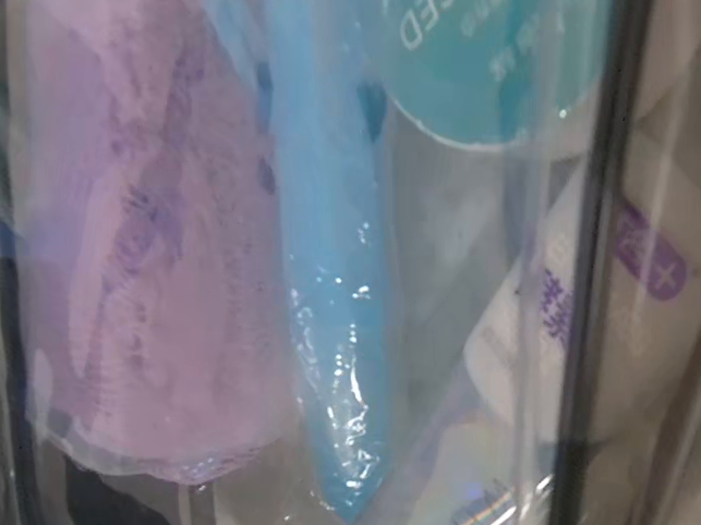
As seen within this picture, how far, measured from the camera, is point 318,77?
0.146m

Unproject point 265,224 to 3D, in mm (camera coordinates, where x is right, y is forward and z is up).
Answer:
(-16, 166, 6)

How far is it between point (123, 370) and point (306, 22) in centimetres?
8.7

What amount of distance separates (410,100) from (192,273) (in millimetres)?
70

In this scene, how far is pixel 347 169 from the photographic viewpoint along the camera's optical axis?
0.476 ft

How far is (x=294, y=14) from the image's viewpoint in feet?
0.493

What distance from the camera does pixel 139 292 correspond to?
18.2cm

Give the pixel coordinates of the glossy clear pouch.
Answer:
(143, 117)

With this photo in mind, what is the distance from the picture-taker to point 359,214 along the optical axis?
14.5cm

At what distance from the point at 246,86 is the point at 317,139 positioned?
26 millimetres

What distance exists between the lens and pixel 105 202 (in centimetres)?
18.4

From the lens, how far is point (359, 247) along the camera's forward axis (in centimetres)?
14.6

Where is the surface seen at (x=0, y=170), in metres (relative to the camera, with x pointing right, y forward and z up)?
(-0.089, 0.229, 0.021)

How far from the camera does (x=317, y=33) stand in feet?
0.481
